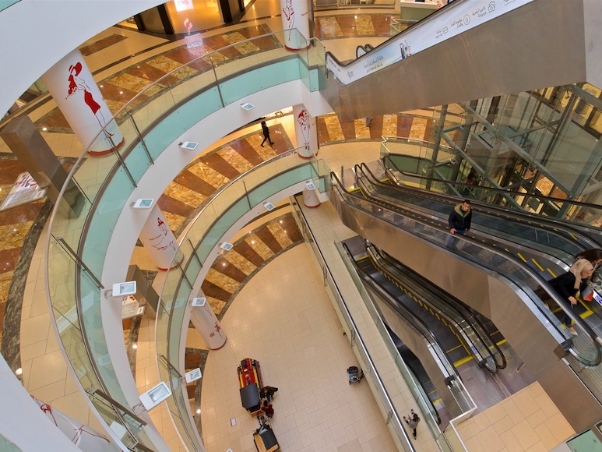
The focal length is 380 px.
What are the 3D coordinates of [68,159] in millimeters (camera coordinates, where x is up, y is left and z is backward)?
(1082, 3720, -6581)

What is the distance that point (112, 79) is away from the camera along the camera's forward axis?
9.47m

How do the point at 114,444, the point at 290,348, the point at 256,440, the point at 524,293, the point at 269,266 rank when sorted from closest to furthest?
the point at 114,444, the point at 524,293, the point at 256,440, the point at 290,348, the point at 269,266

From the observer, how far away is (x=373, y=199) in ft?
31.8

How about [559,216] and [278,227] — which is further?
[278,227]

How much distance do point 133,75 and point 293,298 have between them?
7.64 meters

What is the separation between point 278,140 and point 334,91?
4.96 meters

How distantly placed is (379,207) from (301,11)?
16.4 ft

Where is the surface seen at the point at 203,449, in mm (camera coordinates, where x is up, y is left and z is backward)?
(-4150, 1770, -7262)

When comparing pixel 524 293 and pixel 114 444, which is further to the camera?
pixel 524 293

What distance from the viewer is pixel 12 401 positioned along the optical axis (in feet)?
9.62

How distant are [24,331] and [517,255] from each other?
264 inches

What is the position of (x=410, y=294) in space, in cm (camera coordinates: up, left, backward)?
(-184, -297, -994)

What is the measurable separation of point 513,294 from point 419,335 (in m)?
3.76

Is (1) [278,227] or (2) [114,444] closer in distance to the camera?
(2) [114,444]

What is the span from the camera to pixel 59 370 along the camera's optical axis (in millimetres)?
4055

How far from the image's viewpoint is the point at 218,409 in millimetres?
10337

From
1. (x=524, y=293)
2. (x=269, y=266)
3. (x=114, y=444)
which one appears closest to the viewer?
(x=114, y=444)

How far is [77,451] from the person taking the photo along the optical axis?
324 cm

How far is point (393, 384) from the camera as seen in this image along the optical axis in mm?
8372

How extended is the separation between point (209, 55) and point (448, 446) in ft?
28.8

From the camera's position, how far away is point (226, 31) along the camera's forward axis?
11975mm

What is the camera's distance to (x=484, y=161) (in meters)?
8.56
